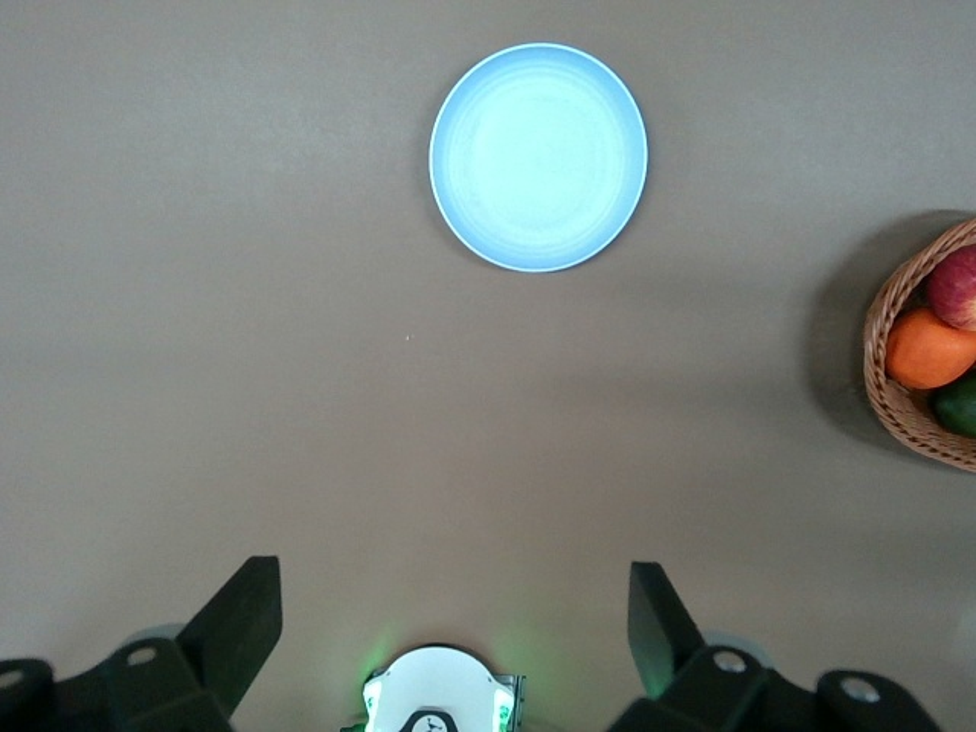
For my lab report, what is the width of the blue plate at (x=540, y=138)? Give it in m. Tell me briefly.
The blue plate at (x=540, y=138) has a width of 0.197 m.

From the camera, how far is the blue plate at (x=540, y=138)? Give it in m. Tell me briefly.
The blue plate at (x=540, y=138) has a depth from the camera of 0.548 m.

